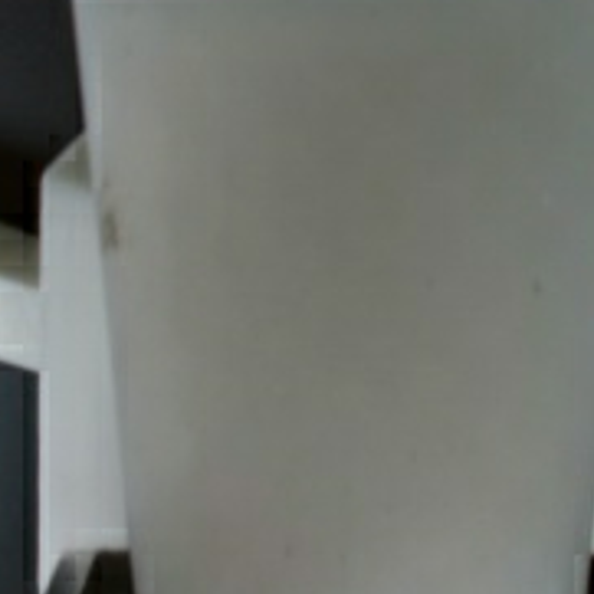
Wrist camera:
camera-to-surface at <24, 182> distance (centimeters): 22.9
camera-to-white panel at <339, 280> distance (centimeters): 6.3
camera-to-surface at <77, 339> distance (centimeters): 10.6
